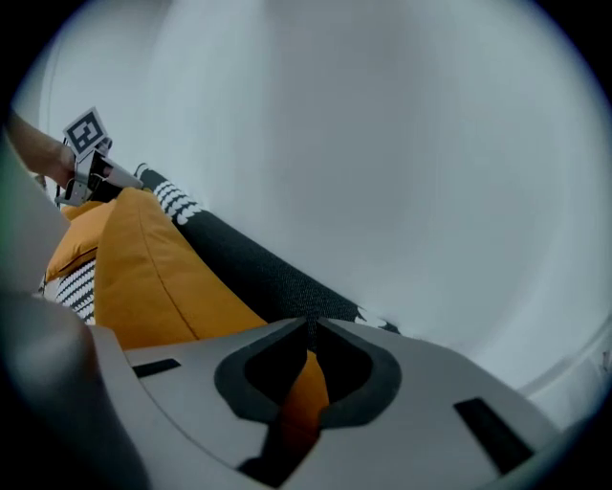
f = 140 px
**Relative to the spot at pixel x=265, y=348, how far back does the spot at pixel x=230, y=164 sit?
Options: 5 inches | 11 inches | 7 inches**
5 inches

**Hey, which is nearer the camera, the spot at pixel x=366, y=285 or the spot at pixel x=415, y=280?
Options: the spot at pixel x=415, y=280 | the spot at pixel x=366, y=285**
the spot at pixel x=415, y=280

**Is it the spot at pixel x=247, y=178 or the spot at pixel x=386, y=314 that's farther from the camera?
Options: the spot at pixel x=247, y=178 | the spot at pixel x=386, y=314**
the spot at pixel x=247, y=178

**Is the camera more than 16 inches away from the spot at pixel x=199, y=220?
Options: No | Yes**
No

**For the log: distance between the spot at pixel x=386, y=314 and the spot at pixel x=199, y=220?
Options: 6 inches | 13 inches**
13 inches

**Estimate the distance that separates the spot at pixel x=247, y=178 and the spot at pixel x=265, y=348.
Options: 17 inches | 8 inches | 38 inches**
8 inches

